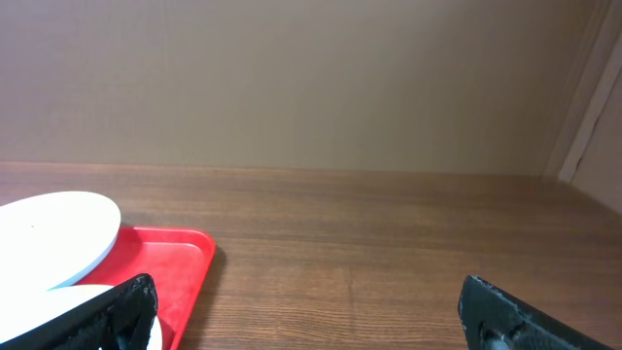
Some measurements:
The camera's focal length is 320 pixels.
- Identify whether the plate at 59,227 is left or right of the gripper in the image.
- Left, as far as I can tell.
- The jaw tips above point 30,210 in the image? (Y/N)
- N.
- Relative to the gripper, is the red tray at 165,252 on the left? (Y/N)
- Y
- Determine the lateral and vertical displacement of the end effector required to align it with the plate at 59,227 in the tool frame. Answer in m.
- The sideways and vertical offset from the gripper's axis to the plate at 59,227 is 0.318 m left and 0.155 m down.
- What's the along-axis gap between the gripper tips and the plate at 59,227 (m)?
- 0.259 m forward.
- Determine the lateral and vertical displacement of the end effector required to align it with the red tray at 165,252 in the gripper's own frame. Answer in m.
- The gripper should go 0.176 m left and 0.175 m down.
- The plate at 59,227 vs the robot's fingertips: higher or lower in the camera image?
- The plate at 59,227 is higher in the camera image.
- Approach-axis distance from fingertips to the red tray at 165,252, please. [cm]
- Something like 23.6 cm.
